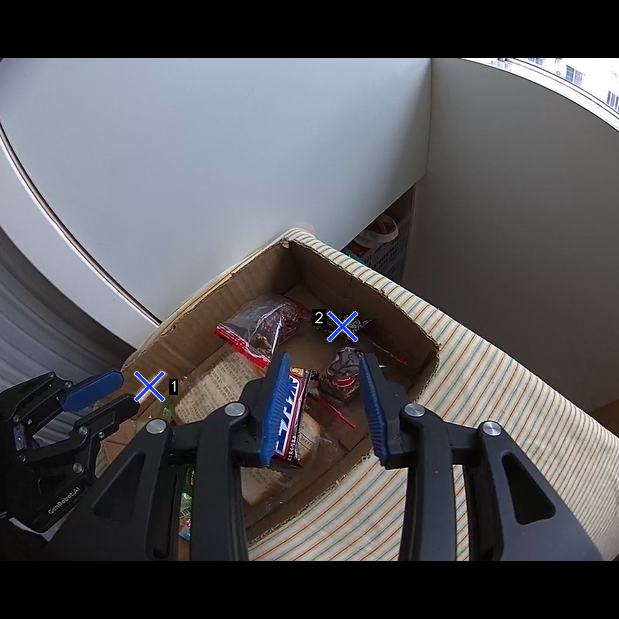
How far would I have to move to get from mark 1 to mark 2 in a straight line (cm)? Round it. 20 centimetres.
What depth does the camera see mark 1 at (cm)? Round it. 23 centimetres.
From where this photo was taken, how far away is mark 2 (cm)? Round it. 23 centimetres.
